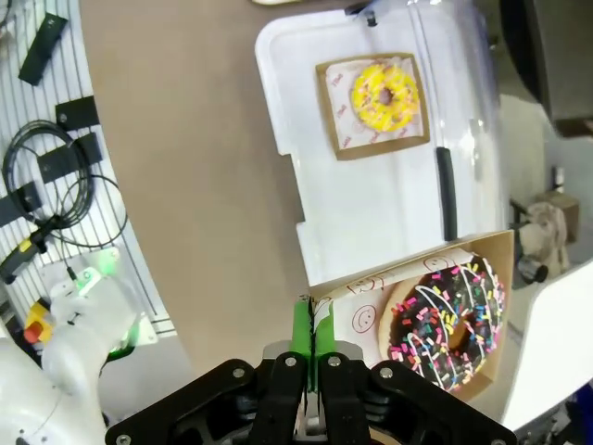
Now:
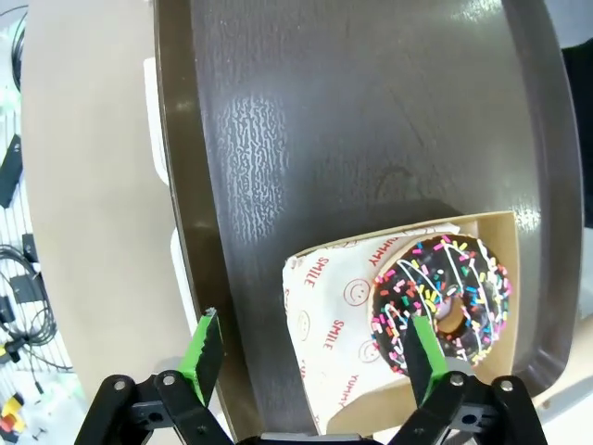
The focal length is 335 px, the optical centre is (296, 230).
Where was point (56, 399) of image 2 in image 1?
[90, 282]
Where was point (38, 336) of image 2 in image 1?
[69, 215]
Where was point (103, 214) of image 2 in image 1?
[175, 36]
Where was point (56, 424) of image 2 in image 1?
[92, 306]
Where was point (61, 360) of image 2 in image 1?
[96, 238]
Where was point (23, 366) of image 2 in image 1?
[50, 258]
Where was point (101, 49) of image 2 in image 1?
out of view
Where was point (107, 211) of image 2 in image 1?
[181, 33]
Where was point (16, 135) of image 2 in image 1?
[49, 13]
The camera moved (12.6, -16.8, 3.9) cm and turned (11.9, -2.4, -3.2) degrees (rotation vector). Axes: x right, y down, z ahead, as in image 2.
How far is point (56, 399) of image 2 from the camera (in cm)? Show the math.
Match in image 1: (90, 282)
Lens distortion: too large to triangulate
Depth by eye ≈ 53.0 cm
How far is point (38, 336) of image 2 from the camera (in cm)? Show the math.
Match in image 1: (69, 215)
Lens distortion: too large to triangulate
Depth by eye ≈ 55.7 cm
